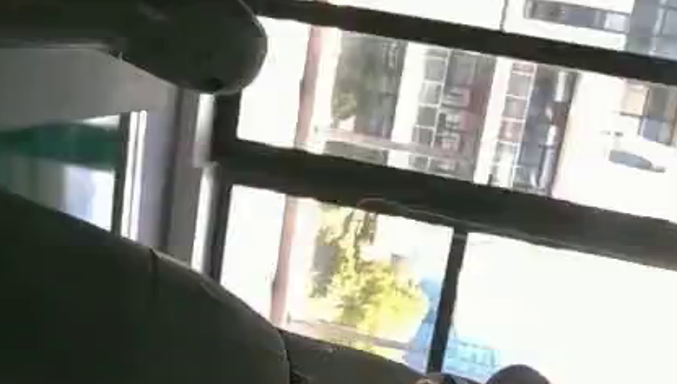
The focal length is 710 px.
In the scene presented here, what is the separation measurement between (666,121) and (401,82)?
811mm

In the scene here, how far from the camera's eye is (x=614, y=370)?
2.271 m

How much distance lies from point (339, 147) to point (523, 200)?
60.6cm

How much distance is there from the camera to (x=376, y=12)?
217.3 centimetres

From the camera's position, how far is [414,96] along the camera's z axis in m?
2.202

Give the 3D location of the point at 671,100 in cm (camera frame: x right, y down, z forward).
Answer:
(99.6, -27.5, 205.7)

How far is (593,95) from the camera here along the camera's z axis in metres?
2.100

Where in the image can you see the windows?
[492,178]

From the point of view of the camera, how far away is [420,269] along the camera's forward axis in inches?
92.65

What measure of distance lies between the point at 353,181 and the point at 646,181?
907 millimetres

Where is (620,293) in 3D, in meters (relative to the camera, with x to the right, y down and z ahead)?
(0.913, 0.329, 2.226)

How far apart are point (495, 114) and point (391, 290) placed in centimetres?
68.5

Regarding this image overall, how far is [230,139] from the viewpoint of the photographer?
232.2cm

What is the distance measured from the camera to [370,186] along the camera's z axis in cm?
226.3

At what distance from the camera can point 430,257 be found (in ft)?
7.676
